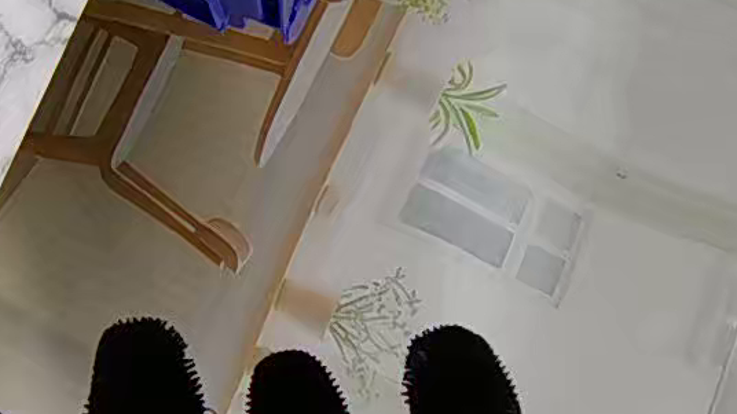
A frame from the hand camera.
What distance is the surface at (x=605, y=267) from the camera at? In millimeters, please. 638 millimeters.
What's the depth of the surface at (x=39, y=372) in this frame? In millimeters, please. Close to 593 millimeters.
Find the depth of the surface at (x=541, y=142). In millimeters, please. I'd estimate 670 millimeters.
